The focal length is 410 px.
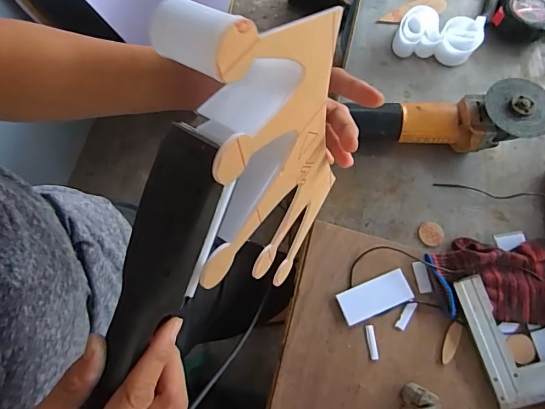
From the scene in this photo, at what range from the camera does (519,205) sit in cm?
60.0

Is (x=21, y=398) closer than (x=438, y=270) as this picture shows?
Yes

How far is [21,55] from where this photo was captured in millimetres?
353

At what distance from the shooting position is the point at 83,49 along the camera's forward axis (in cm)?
36.4

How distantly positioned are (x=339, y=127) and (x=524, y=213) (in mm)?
406

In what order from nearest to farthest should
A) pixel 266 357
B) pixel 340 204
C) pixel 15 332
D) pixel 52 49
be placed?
pixel 15 332
pixel 52 49
pixel 340 204
pixel 266 357

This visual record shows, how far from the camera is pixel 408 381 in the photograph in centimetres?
52.8

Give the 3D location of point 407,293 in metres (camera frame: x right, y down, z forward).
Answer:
(0.171, 0.109, 0.546)

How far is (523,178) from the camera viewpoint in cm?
61.5

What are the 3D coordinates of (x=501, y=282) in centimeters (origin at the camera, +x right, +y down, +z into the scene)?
(28.9, 9.5, 54.8)

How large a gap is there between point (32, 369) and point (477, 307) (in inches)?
18.98

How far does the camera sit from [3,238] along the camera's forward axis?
32.9cm

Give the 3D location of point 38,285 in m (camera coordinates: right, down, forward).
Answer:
(-0.196, 0.066, 0.349)

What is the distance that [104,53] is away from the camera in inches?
14.43

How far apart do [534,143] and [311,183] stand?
458 millimetres

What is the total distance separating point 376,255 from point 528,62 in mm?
421

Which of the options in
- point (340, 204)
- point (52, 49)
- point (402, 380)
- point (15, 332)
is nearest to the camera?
point (15, 332)

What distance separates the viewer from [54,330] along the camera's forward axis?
0.36 meters

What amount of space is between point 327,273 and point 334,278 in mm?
10

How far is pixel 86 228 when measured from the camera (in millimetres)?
466

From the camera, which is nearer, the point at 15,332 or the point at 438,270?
the point at 15,332

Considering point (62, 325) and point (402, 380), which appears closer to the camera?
point (62, 325)

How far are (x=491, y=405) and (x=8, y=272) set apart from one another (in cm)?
53.5
